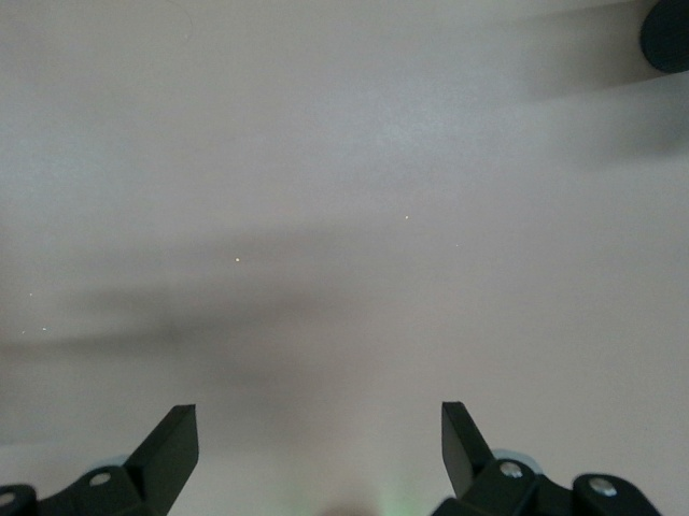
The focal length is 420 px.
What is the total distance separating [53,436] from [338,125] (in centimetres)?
65.4

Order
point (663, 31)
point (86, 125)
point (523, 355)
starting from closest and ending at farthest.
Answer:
1. point (663, 31)
2. point (86, 125)
3. point (523, 355)

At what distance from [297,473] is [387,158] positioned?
0.506 metres

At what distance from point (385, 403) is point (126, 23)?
635 millimetres

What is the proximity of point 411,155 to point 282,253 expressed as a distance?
223 millimetres

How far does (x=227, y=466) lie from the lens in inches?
25.95

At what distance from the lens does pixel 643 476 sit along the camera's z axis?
655 mm

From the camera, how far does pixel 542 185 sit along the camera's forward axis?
0.566m

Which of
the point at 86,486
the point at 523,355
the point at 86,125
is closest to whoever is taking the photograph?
the point at 86,486

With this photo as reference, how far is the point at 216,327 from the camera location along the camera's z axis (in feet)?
2.010

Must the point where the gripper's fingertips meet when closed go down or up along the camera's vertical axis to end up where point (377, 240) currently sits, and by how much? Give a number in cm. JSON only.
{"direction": "up", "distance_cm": 8.7}

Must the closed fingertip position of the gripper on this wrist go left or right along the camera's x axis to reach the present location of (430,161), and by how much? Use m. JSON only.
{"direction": "right", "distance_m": 0.123}

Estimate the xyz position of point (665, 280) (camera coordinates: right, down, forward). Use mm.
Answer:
(456, 29, 590)

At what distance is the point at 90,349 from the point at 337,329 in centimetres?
37.3

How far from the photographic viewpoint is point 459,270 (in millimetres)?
591

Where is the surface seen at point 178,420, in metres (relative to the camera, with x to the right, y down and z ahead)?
(-0.055, 0.053, 0.135)

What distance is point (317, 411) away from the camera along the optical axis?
63.8cm

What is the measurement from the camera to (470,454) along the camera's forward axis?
11.6cm

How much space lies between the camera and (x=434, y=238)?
582 mm

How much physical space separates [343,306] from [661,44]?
0.517m

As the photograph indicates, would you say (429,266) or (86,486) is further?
(429,266)

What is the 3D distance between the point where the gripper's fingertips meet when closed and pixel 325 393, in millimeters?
490

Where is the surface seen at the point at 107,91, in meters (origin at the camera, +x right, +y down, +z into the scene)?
(-0.319, -0.223, 0.548)

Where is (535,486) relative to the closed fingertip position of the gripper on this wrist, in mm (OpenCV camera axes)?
(56, -5, -64)

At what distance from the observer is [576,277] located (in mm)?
591

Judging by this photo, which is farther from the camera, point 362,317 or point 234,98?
point 362,317
